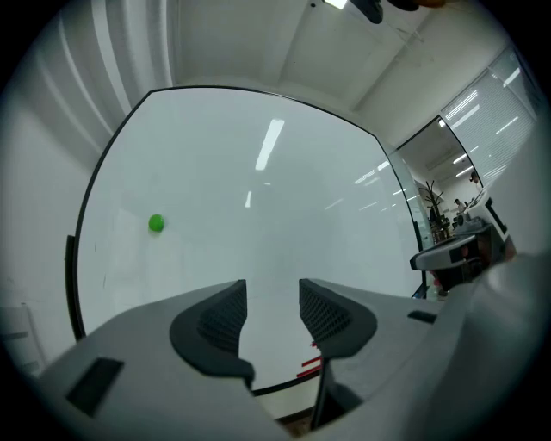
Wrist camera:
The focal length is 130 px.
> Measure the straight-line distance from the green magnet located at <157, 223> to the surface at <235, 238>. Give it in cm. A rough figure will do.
That's roughly 14 cm.
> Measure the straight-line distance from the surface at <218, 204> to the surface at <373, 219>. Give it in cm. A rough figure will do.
That's roughly 43 cm.
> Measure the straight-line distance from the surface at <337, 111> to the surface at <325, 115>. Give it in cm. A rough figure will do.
That's roughly 192 cm.
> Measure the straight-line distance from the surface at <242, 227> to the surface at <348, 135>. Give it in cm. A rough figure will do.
That's roughly 60 cm.
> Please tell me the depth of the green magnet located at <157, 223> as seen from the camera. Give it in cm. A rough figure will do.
The camera is 18 cm from the green magnet located at <157, 223>.
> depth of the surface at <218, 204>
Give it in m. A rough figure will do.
That's 0.23 m.
